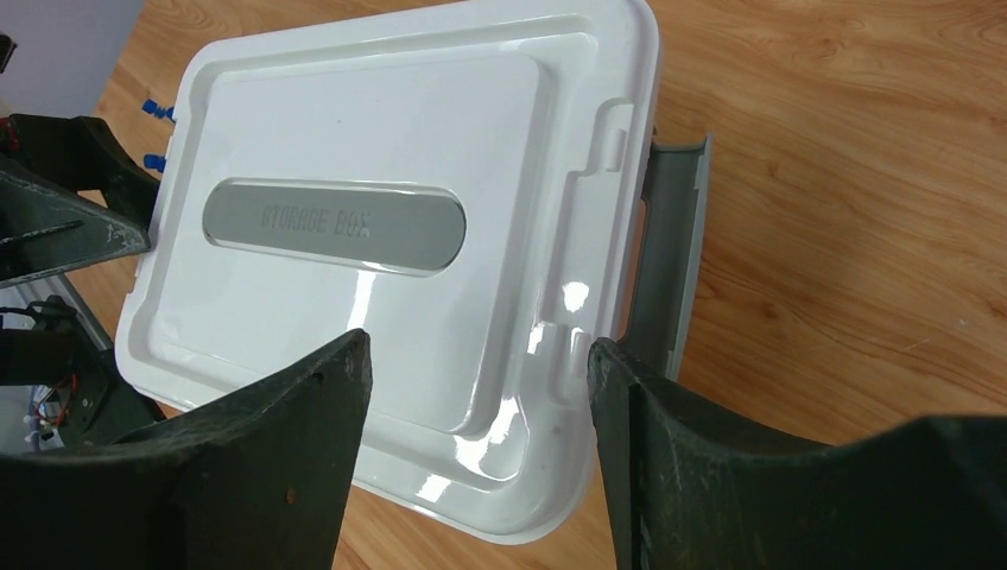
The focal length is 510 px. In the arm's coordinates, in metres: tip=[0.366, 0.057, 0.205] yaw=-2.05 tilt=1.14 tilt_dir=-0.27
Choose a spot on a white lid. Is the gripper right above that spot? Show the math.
White lid: at (456, 113)
Spot straight below the gripper: (505, 349)
Error right in the picture ≈ -0.022 m
Error up in the picture ≈ 0.092 m
Picture right, in the arm's axes = (cos(yaw), sin(yaw)) = (cos(-2.05), sin(-2.05)) = (-0.461, -0.887)
Picture up, in the arm's axes = (-sin(yaw), cos(yaw)) = (0.887, -0.461)
Move = error right × picture right + error up × picture up = -0.022 × (-0.461, -0.887) + 0.092 × (0.887, -0.461) = (0.092, -0.023) m
New position = tip + move = (0.366, 0.057) + (0.092, -0.023) = (0.458, 0.034) m
Length of the move = √(0.092² + (-0.023)²) = 0.095 m
Lined up (within 0.02 m)? 0.095 ≥ 0.02, so no
